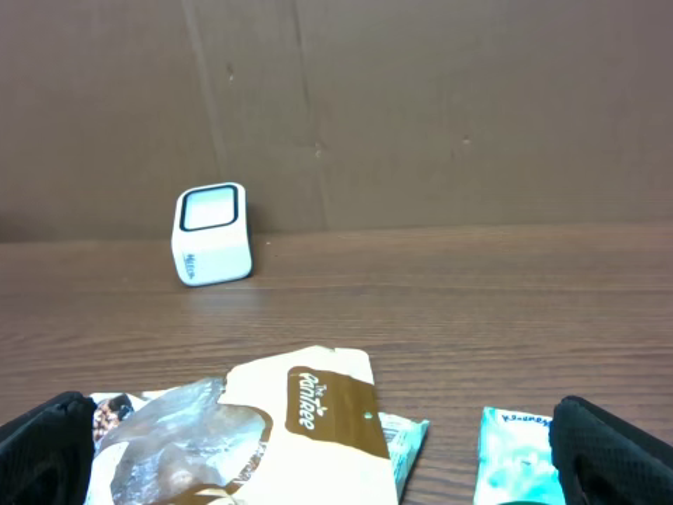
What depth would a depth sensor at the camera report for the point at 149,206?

71.2 centimeters

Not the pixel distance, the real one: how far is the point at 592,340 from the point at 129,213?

66.2 centimeters

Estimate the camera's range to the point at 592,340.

38.0 centimeters

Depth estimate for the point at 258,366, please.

33.2 centimeters

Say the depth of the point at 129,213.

72.7 centimeters

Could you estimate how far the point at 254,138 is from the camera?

62.0 centimeters

